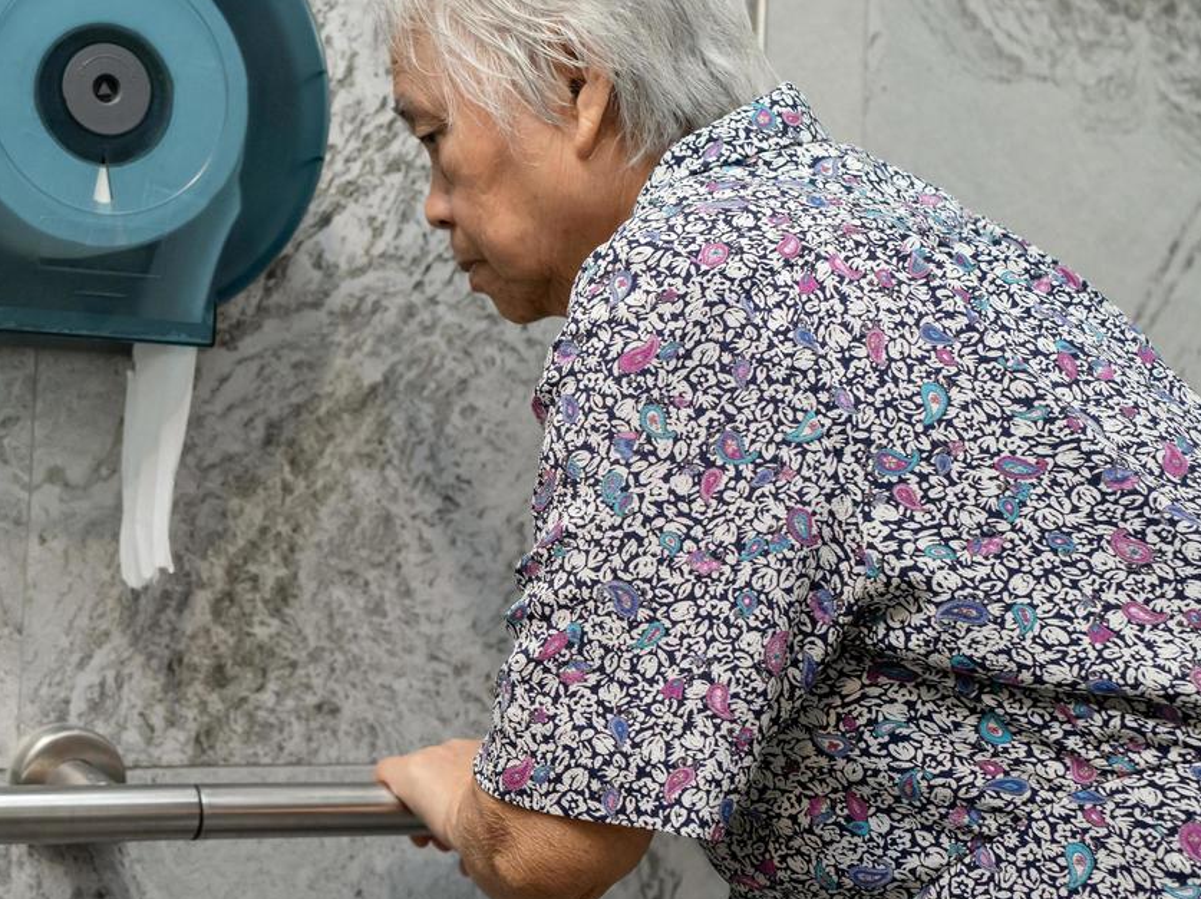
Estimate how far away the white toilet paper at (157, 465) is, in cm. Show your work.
Edge pixels: (164, 345), (138, 589)
Physical size ≈ 15.5 cm
Size in the image = √((164 − 138)² + (589 − 345)²) = 245 px
Focal length ≈ 1930 px
Distance = focal length × physical size / size in the image = 1930 × 15.5 / 245 = 122.1 cm
